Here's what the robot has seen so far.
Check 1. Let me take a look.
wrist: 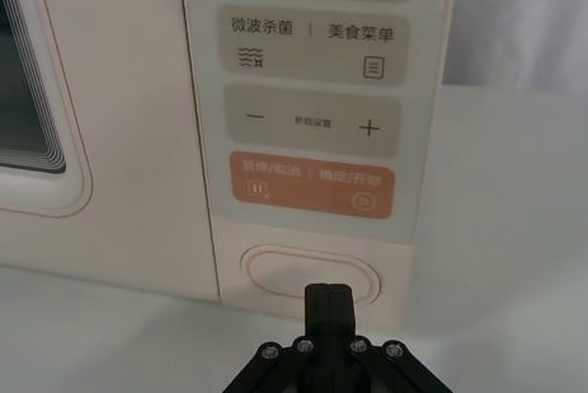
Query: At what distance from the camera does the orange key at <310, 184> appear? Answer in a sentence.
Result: The orange key at <310, 184> lies at roughly 180 mm from the camera.
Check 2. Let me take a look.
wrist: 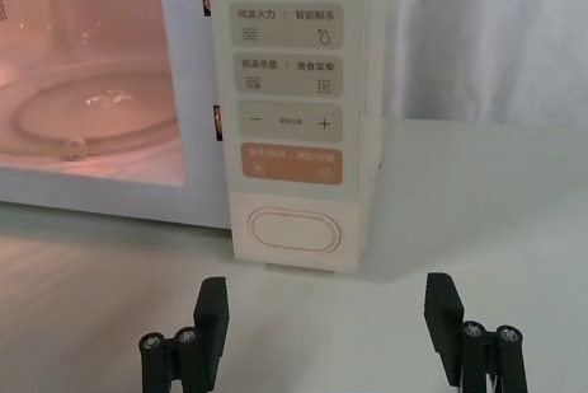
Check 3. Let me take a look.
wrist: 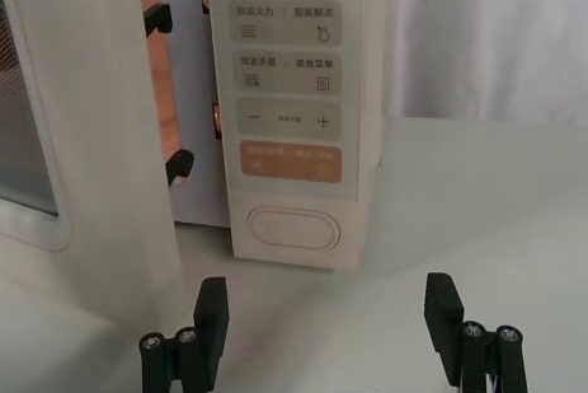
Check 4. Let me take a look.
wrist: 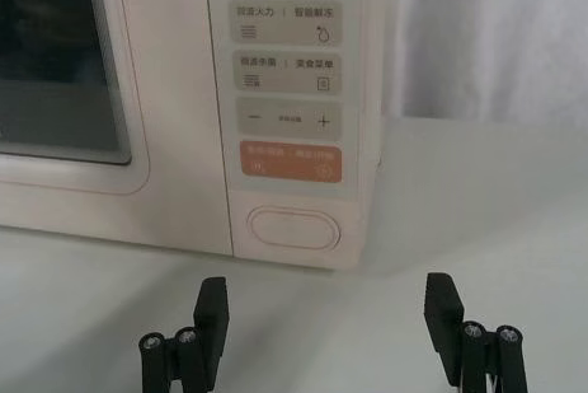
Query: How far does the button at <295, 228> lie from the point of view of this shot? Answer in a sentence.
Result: Judging by eye, the button at <295, 228> is 305 mm from the camera.
